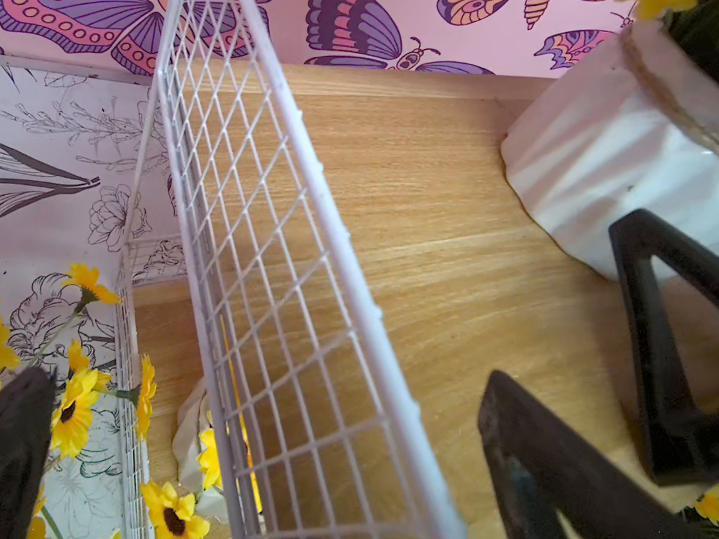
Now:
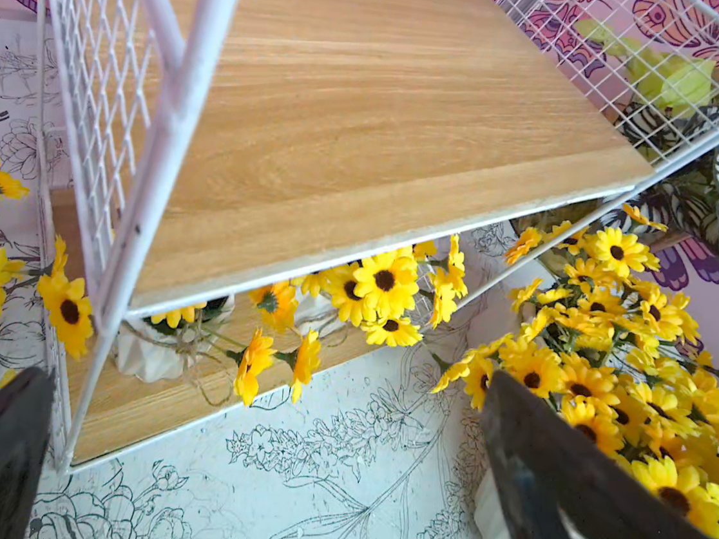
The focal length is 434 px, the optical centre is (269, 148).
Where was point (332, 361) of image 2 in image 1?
hidden
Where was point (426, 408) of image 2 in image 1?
out of view
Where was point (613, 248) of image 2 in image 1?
out of view
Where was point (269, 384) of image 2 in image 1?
hidden
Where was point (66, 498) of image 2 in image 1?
out of view
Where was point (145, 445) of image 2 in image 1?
out of view
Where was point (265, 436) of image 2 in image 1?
out of view
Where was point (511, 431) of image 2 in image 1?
on the gripper
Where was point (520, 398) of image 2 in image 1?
on the gripper
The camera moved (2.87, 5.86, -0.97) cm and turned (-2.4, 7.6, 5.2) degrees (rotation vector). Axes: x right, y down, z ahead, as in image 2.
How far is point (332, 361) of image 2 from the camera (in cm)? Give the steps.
Match in image 1: hidden, so can't triangulate
Depth by eye ≈ 37.1 cm
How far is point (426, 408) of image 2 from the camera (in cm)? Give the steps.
Match in image 1: out of view, so can't triangulate
Depth by eye ≈ 38.8 cm
